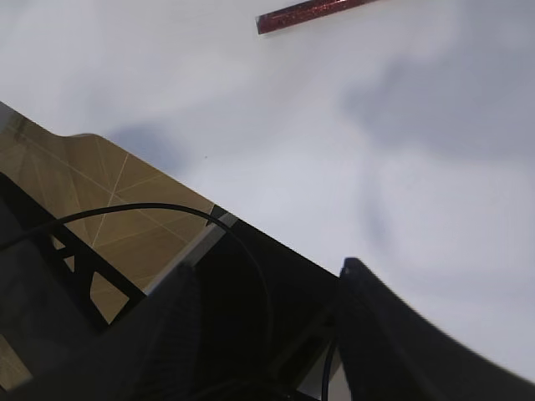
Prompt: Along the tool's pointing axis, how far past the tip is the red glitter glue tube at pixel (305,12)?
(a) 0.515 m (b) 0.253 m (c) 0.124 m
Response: (b)

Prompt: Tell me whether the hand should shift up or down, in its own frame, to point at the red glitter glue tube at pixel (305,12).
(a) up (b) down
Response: (a)

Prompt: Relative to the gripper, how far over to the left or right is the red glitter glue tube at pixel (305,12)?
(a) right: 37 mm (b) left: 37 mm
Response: (a)

